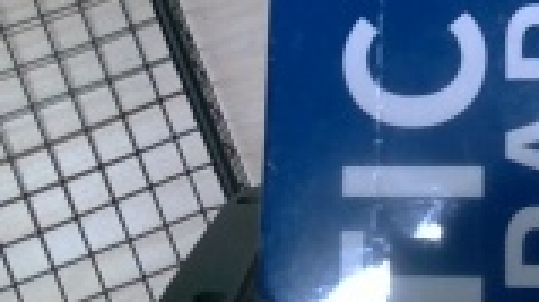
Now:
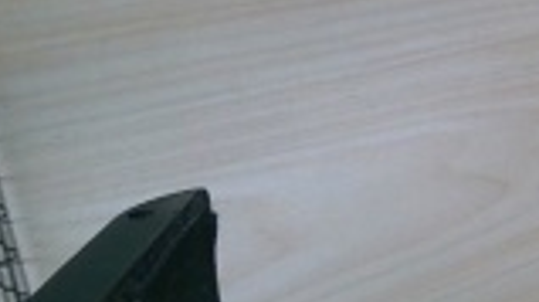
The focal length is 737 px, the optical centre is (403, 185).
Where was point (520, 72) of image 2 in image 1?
out of view
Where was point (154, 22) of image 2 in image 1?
out of view
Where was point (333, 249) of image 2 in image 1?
hidden
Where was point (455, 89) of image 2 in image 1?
out of view
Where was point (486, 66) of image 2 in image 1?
out of view
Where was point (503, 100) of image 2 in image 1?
out of view
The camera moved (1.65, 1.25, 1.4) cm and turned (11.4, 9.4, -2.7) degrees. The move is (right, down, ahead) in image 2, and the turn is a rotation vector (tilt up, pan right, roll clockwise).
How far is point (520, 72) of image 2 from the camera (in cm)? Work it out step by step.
Match in image 1: out of view, so can't triangulate
Depth by eye ≈ 27.5 cm
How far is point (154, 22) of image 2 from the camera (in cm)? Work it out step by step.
Match in image 1: out of view, so can't triangulate
Depth by eye ≈ 23.9 cm
